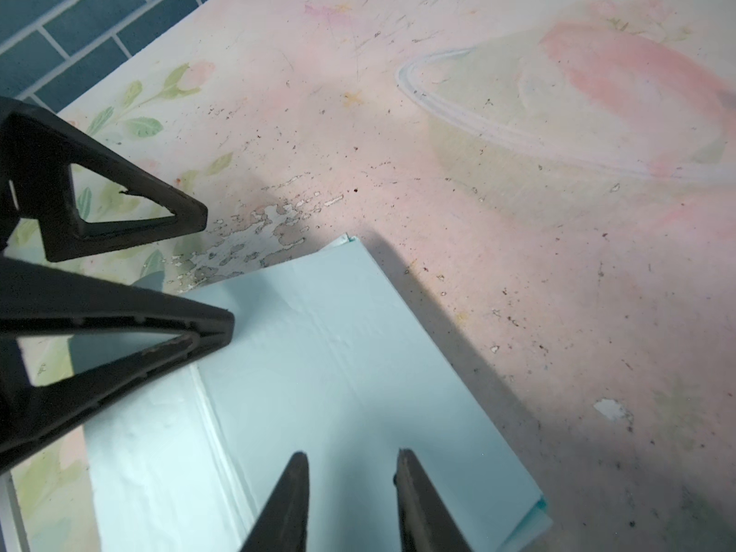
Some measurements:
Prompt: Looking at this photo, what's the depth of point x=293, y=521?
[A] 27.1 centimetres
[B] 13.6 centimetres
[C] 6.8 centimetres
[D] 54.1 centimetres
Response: C

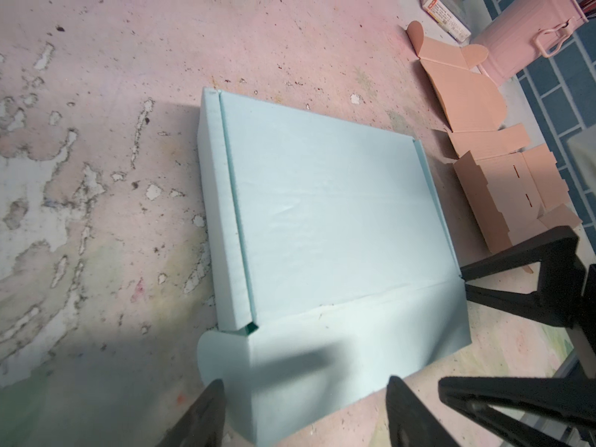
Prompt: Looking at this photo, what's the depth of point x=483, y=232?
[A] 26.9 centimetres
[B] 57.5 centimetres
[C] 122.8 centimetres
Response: A

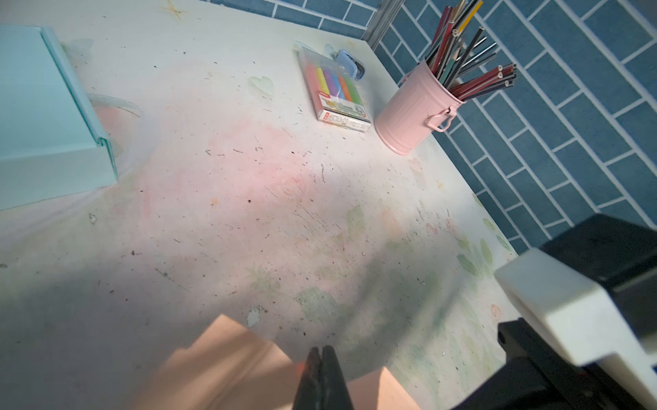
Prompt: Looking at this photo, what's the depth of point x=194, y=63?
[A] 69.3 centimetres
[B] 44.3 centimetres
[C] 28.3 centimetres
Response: C

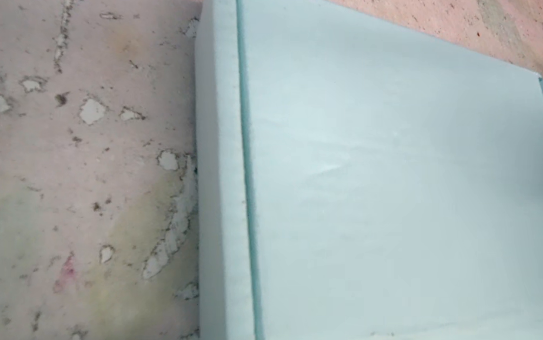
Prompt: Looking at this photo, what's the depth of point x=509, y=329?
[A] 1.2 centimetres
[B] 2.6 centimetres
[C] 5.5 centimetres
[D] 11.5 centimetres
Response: D

